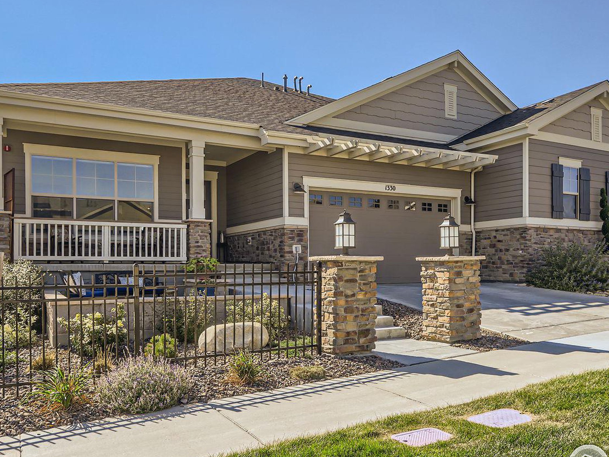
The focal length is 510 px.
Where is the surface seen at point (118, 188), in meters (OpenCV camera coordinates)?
(-4.57, -0.98, 12.66)

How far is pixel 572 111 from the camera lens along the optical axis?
50.2ft

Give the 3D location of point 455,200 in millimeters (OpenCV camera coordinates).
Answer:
(4610, -849, 15528)

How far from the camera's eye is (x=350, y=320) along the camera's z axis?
7107 millimetres

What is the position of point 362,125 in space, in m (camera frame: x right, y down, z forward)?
(1.69, -3.02, 14.87)

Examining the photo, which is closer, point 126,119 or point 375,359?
point 375,359

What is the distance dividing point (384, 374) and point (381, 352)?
1171mm

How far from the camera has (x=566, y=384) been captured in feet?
17.9

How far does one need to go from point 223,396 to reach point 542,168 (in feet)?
41.3

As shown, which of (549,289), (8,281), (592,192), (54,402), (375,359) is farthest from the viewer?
(592,192)

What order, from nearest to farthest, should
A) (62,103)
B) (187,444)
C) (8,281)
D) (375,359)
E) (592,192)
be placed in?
(187,444)
(375,359)
(8,281)
(62,103)
(592,192)

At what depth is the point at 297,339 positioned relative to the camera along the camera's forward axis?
809 centimetres

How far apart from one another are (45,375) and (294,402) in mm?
2733

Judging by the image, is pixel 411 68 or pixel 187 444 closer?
pixel 187 444

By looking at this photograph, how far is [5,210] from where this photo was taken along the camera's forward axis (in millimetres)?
10588

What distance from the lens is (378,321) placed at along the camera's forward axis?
8.83 metres

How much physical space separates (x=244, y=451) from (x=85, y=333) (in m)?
4.04

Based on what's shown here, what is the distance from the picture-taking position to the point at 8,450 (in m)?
4.06

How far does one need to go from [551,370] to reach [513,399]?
152 centimetres

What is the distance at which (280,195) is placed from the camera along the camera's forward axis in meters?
12.8

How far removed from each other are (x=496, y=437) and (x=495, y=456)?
41cm

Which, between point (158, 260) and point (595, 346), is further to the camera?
point (158, 260)

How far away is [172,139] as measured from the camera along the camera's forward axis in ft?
39.8
